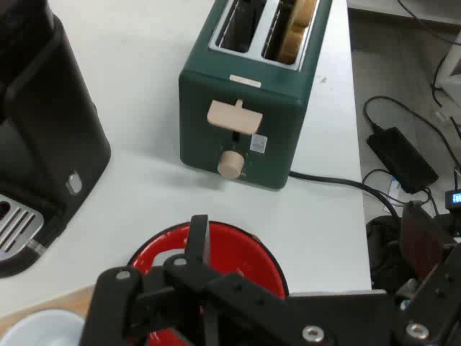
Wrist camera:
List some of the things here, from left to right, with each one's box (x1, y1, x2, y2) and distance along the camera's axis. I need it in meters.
wooden board: [0, 286, 94, 336], 0.439 m
black coffee machine: [0, 0, 110, 277], 0.416 m
red bowl: [128, 221, 288, 346], 0.468 m
green toaster: [179, 0, 332, 189], 0.411 m
black power adapter: [367, 128, 439, 194], 1.258 m

